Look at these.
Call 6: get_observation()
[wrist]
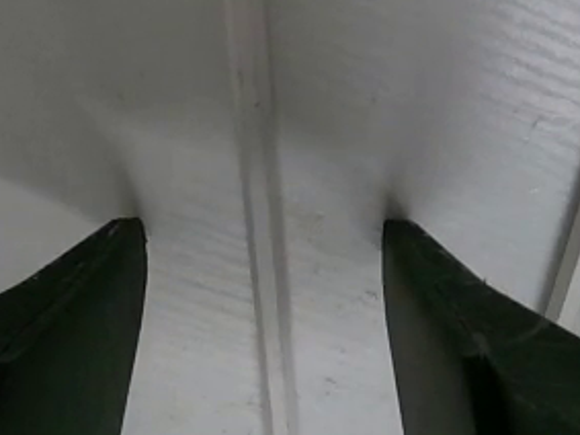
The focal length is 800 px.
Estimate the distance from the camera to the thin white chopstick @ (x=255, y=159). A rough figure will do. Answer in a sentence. The camera's distance to the thin white chopstick @ (x=255, y=159) comes out to 138 millimeters.
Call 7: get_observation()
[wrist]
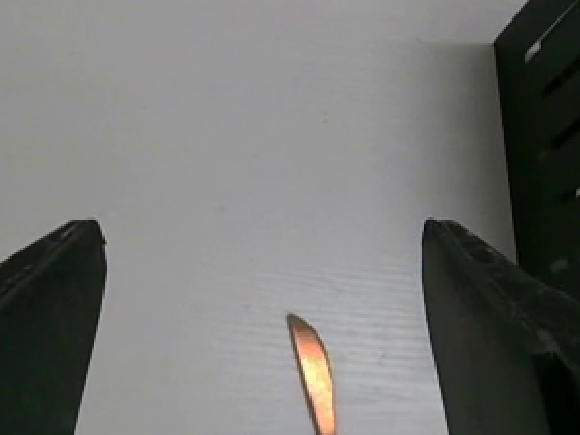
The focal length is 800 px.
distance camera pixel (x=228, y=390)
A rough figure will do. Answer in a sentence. As far as I can tell, pixel (x=228, y=390) is 404 millimeters from the camera.
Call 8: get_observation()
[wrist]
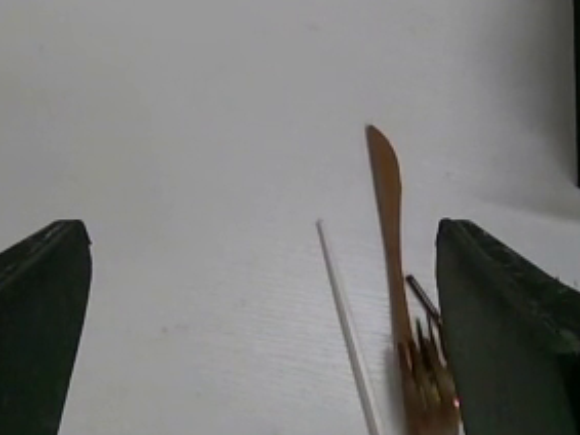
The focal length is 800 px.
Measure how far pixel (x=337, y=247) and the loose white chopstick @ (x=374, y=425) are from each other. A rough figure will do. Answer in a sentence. From pixel (x=337, y=247) to the loose white chopstick @ (x=374, y=425) it is 91 millimeters.
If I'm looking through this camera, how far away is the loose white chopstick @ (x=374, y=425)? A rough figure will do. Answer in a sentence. The camera is separated from the loose white chopstick @ (x=374, y=425) by 400 millimeters.
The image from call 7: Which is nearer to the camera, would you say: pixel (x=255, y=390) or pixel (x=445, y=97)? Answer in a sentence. Weighing pixel (x=255, y=390) against pixel (x=445, y=97) for camera distance, the nearer is pixel (x=255, y=390).
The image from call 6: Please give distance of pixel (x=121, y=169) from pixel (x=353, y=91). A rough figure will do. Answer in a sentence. From pixel (x=121, y=169) to pixel (x=353, y=91) it is 44 millimeters.
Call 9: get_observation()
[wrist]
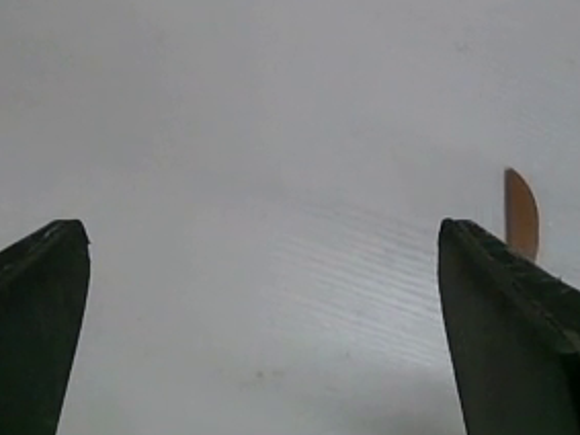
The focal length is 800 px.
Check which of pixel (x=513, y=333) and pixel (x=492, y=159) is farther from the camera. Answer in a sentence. Measured from the camera, the farther of pixel (x=513, y=333) and pixel (x=492, y=159) is pixel (x=492, y=159).
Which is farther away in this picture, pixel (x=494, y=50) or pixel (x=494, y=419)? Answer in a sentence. As for pixel (x=494, y=50) and pixel (x=494, y=419), the farther away is pixel (x=494, y=50).
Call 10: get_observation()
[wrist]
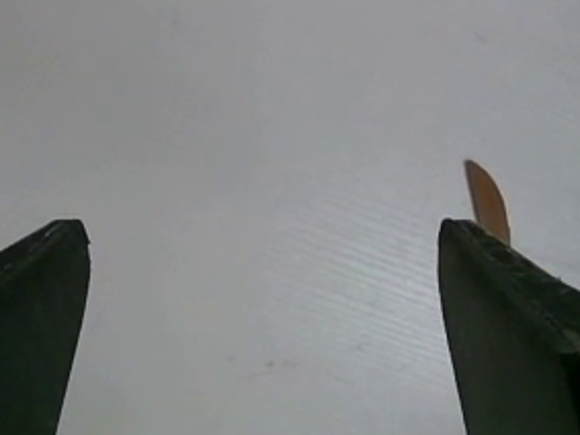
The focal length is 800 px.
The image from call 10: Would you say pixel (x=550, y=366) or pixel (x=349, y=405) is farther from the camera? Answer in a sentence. Of pixel (x=550, y=366) and pixel (x=349, y=405), the one farther from the camera is pixel (x=349, y=405).
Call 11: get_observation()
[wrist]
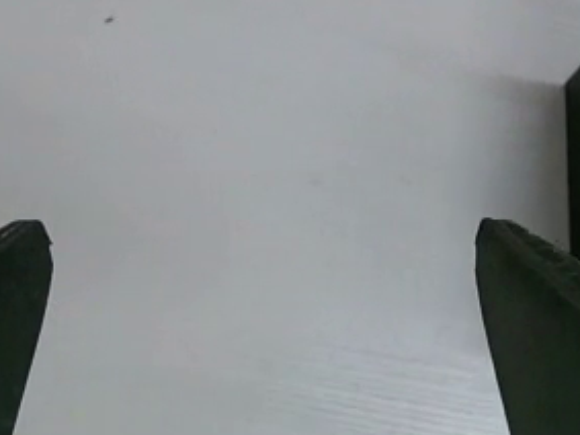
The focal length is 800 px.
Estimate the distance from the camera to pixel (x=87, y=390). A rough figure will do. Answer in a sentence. From the viewpoint of this photo, pixel (x=87, y=390) is 426 millimeters away.
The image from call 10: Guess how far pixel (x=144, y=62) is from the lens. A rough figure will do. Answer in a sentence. Measured from the camera, pixel (x=144, y=62) is 370 millimeters away.
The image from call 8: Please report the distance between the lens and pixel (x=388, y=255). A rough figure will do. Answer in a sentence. The camera depth at pixel (x=388, y=255) is 430 millimeters.
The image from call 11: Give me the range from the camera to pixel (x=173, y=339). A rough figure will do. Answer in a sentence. Relative to the camera, pixel (x=173, y=339) sits at a depth of 445 millimeters.
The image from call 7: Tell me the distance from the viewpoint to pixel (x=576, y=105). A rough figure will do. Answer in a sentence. The camera is separated from pixel (x=576, y=105) by 399 millimeters.
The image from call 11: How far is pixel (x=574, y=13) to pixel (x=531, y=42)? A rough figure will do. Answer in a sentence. The vector from pixel (x=574, y=13) to pixel (x=531, y=42) has a length of 52 millimeters.
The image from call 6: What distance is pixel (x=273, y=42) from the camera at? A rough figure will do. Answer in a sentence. The camera's distance to pixel (x=273, y=42) comes out to 122 millimeters.
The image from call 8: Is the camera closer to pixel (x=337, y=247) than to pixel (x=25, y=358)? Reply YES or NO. NO
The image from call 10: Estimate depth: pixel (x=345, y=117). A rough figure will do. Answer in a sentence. The range from the camera to pixel (x=345, y=117) is 382 millimeters.
